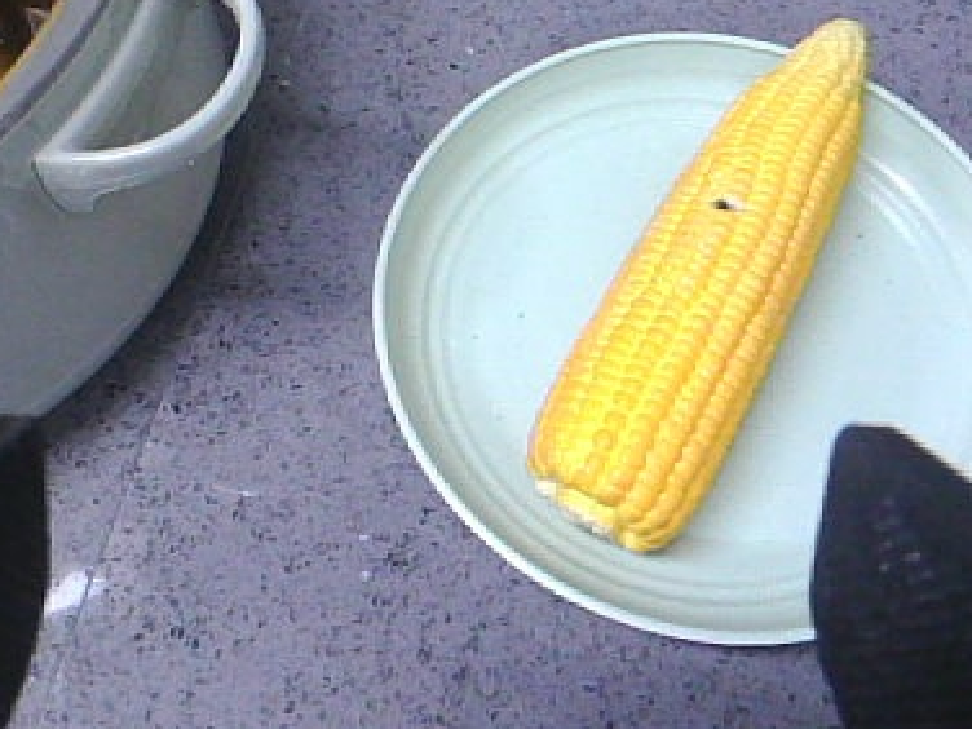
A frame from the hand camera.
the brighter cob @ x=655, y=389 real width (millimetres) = 45
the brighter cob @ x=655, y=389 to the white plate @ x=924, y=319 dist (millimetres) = 106
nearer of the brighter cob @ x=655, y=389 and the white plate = brighter cob
